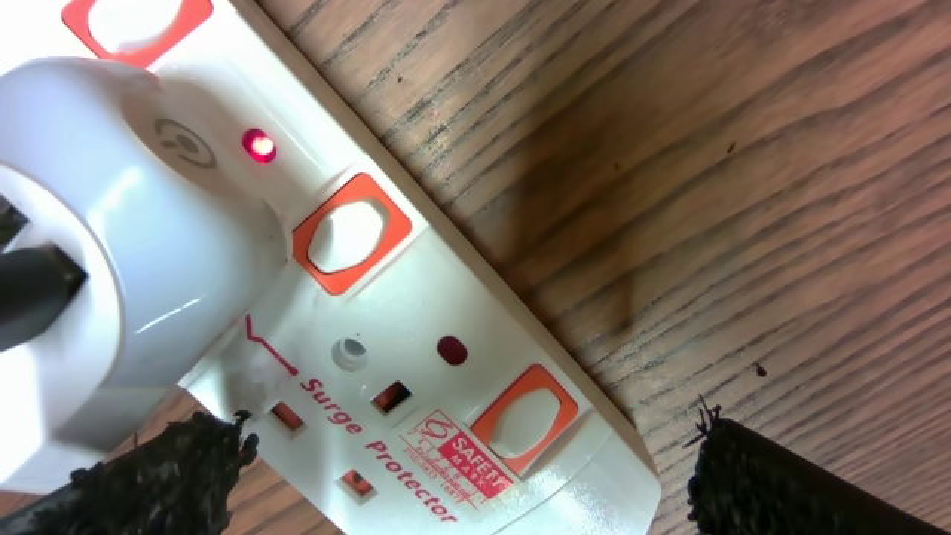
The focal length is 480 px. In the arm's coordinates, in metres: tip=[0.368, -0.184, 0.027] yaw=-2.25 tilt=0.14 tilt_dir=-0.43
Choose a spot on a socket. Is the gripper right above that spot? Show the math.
Socket: at (446, 390)
Where the gripper would land: (472, 416)
Gap right in the picture ≈ -0.006 m
Gap up in the picture ≈ 0.006 m
Picture right, in the arm's axes = (cos(yaw), sin(yaw)) = (cos(-2.25), sin(-2.25)) = (-0.628, -0.778)
Picture up, in the arm's axes = (-sin(yaw), cos(yaw)) = (0.778, -0.628)
Move = gap right × picture right + gap up × picture up = -0.006 × (-0.628, -0.778) + 0.006 × (0.778, -0.628) = (0.008, 0.001) m
New position = tip + move = (0.368, -0.184) + (0.008, 0.001) = (0.376, -0.183) m
Length of the move = √(0.008² + 0.001²) = 0.008 m
Lined up (within 0.02 m)? 0.008 < 0.02, so yes
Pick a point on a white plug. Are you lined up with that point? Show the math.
White plug: at (134, 223)
Where the gripper would land: (472, 416)
Gap right in the picture ≈ -0.043 m
Gap up in the picture ≈ 0.048 m
Picture right, in the arm's axes = (cos(yaw), sin(yaw)) = (cos(-2.25), sin(-2.25)) = (-0.628, -0.778)
Picture up, in the arm's axes = (-sin(yaw), cos(yaw)) = (0.778, -0.628)
Move = gap right × picture right + gap up × picture up = -0.043 × (-0.628, -0.778) + 0.048 × (0.778, -0.628) = (0.064, 0.003) m
New position = tip + move = (0.368, -0.184) + (0.064, 0.003) = (0.432, -0.181) m
Length of the move = √(0.064² + 0.003²) = 0.064 m
Lined up (within 0.02 m)? 0.064 ≥ 0.02, so no
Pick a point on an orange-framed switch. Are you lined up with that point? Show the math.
Orange-framed switch: at (523, 416)
Where the gripper would land: (472, 416)
Gap right in the picture ≈ 0.011 m
Gap up in the picture ≈ 0.000 m
Picture right, in the arm's axes = (cos(yaw), sin(yaw)) = (cos(-2.25), sin(-2.25)) = (-0.628, -0.778)
Picture up, in the arm's axes = (-sin(yaw), cos(yaw)) = (0.778, -0.628)
Move = gap right × picture right + gap up × picture up = 0.011 × (-0.628, -0.778) + 0.000 × (0.778, -0.628) = (-0.007, -0.009) m
New position = tip + move = (0.368, -0.184) + (-0.007, -0.009) = (0.361, -0.193) m
Length of the move = √((-0.007)² + (-0.009)²) = 0.011 m
Lined up (within 0.02 m)? 0.011 < 0.02, so yes
